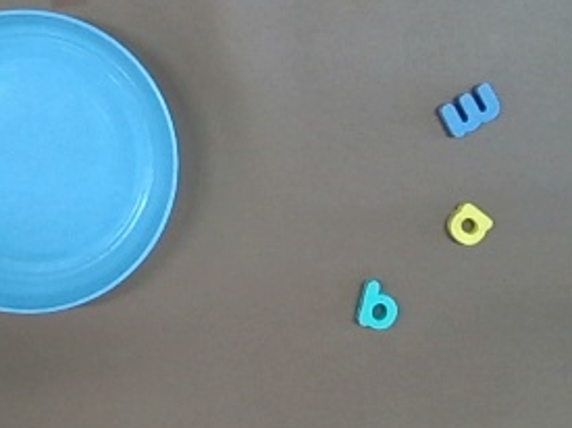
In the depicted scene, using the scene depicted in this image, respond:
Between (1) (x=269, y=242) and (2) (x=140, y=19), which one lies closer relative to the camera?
(2) (x=140, y=19)

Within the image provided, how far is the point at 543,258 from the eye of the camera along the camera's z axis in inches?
22.86

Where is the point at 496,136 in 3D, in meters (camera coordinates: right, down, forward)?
(0.139, -0.053, 0.563)

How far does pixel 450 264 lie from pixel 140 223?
0.699 ft

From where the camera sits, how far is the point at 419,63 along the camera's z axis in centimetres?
54.8

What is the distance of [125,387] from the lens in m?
0.560

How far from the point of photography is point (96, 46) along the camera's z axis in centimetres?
50.5

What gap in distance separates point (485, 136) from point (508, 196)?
44 millimetres

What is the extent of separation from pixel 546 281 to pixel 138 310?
28.0 cm

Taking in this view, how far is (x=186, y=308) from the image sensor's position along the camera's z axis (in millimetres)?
555

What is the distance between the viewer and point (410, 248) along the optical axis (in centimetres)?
56.8

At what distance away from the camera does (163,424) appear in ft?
1.861

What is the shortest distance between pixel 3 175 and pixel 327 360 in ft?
0.840

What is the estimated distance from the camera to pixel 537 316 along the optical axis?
0.587 metres

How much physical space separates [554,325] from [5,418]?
0.386 meters

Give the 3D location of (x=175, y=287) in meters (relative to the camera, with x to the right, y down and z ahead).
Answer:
(-0.076, 0.050, 0.552)

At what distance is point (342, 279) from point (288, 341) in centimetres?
5.7

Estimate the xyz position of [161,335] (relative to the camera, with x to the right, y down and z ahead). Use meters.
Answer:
(-0.087, 0.084, 0.556)

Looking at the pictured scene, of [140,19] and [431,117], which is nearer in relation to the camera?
[140,19]

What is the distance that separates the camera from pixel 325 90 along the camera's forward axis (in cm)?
54.4
